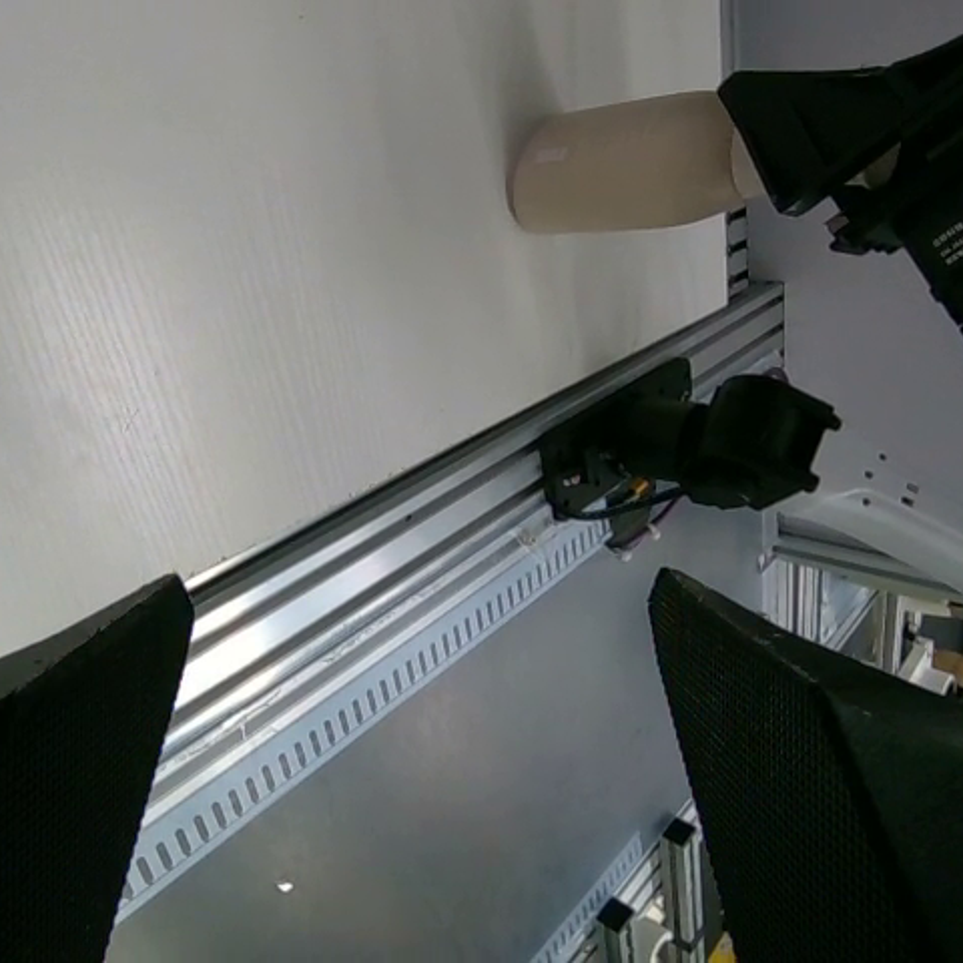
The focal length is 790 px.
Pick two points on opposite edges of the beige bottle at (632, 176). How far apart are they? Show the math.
Real size ≈ 7.7 cm
Edge pixels: (621, 105), (641, 228)
Size in pixels = √((641 - 621)² + (228 - 105)²) = 125 px
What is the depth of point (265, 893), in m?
0.454
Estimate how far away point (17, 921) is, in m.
0.087
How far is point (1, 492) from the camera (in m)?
0.318
